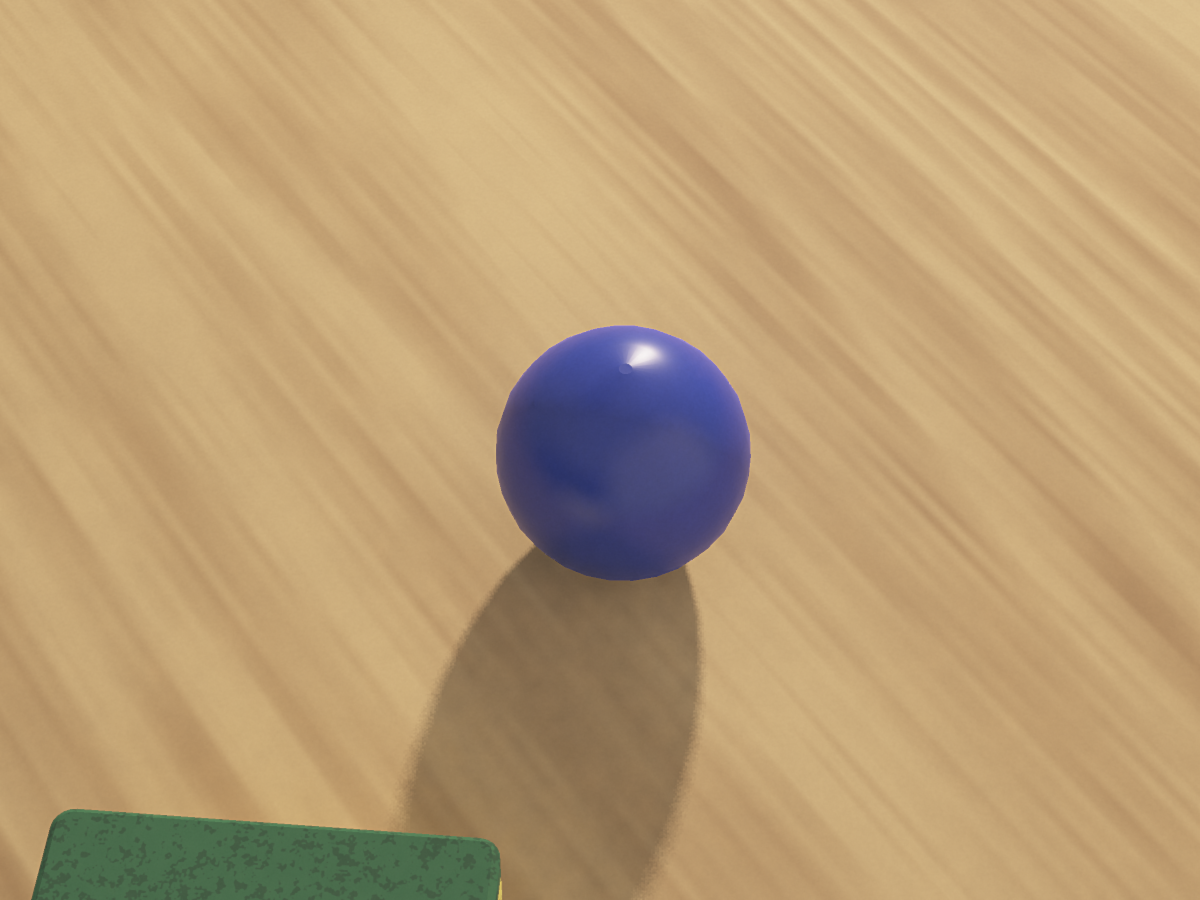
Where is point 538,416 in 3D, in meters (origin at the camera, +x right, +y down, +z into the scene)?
(-0.009, -0.005, 0.339)

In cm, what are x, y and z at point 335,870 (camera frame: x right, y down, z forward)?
(-3.4, 5.4, 28.9)

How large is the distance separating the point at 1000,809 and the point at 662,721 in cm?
5.2

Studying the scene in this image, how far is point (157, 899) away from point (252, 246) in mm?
154

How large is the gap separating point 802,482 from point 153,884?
135mm

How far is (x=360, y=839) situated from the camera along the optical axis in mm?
292

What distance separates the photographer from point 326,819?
334mm

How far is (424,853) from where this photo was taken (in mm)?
291

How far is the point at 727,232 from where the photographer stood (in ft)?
1.350

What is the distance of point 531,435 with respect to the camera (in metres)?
0.339

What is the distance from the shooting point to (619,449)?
1.093ft

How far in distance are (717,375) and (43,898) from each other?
127 millimetres

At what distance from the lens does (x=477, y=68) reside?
439 millimetres

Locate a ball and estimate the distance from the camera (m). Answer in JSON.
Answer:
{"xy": [623, 453], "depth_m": 0.333}

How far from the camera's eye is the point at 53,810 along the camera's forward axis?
33.4cm

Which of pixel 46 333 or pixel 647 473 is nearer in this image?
pixel 647 473

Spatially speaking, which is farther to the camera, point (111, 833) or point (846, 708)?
point (846, 708)
